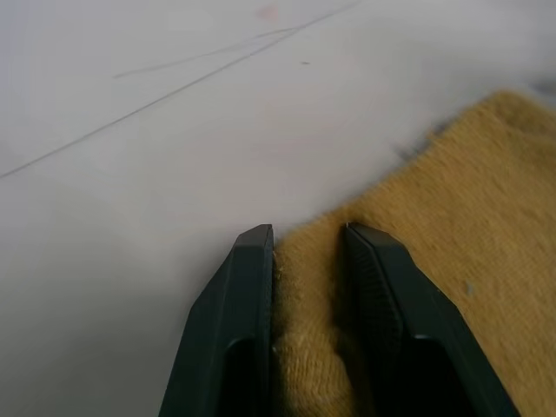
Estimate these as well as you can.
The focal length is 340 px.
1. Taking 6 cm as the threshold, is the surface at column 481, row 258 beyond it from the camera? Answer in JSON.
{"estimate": true}
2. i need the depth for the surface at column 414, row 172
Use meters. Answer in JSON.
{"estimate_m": 0.111}
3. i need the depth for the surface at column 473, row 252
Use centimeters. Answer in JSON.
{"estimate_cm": 9.7}
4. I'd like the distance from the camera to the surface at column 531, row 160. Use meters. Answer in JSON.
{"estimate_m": 0.114}
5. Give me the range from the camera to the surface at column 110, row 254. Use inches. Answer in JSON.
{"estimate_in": 4.0}
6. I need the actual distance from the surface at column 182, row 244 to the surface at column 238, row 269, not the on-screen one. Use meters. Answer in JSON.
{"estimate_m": 0.039}
